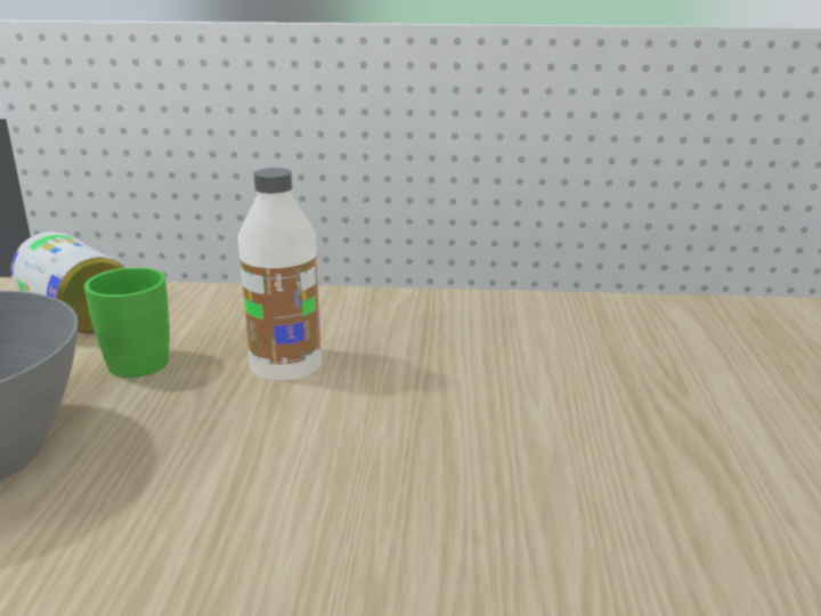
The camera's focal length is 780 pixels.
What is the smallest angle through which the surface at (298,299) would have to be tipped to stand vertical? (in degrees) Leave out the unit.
0
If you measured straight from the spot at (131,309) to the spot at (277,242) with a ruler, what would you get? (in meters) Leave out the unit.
0.13
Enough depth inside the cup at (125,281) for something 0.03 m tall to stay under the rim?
Yes.
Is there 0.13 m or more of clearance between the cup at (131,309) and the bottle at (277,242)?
No.
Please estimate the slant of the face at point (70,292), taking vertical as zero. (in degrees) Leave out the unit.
1
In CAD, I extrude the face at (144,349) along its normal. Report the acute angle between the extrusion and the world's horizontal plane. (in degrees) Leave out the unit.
7
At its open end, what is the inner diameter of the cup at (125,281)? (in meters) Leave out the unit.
0.06
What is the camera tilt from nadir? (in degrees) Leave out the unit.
66
